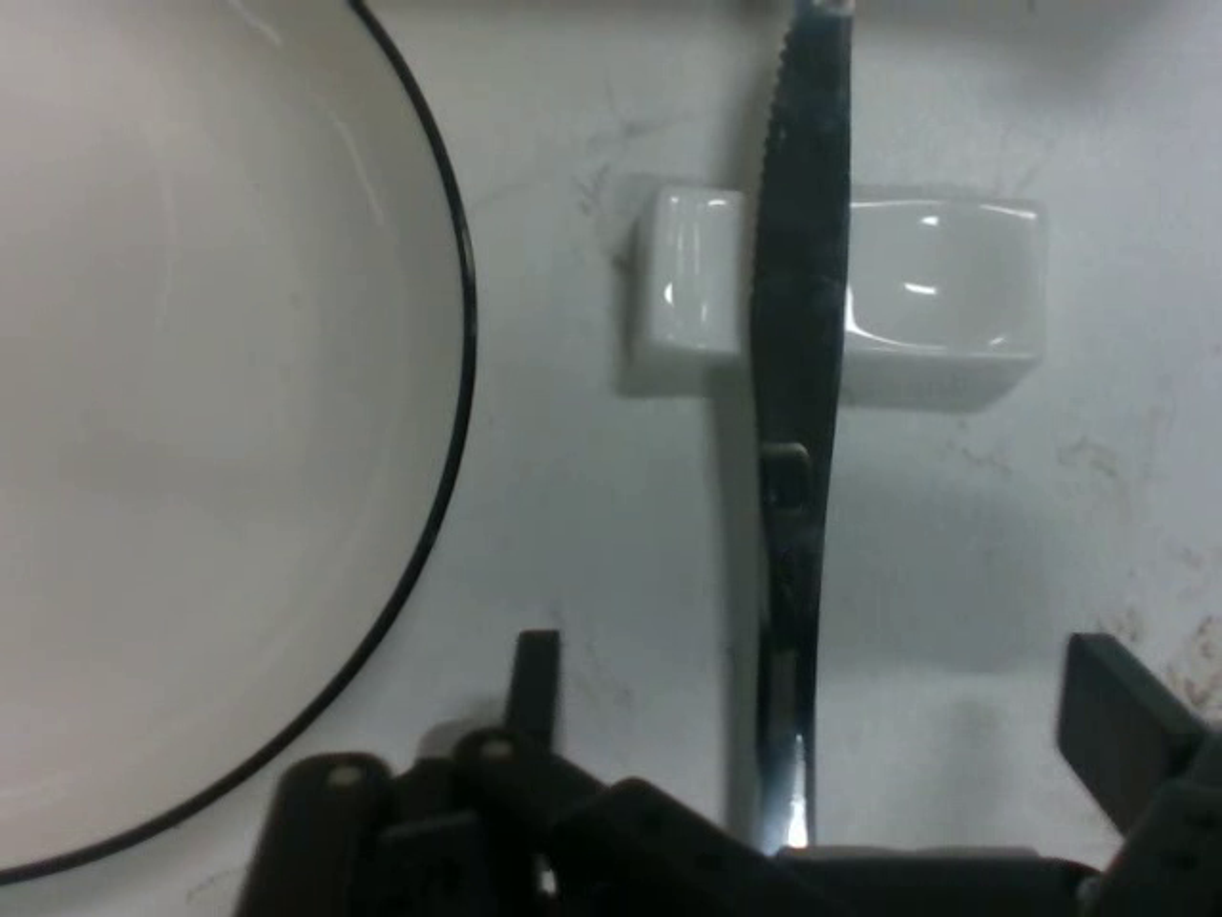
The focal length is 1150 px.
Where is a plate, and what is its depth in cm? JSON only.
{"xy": [239, 285], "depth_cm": 20.9}
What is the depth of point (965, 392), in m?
0.21
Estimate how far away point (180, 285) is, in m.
0.21
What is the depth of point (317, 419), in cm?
20.6
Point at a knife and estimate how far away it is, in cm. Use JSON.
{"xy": [799, 281], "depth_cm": 19.8}
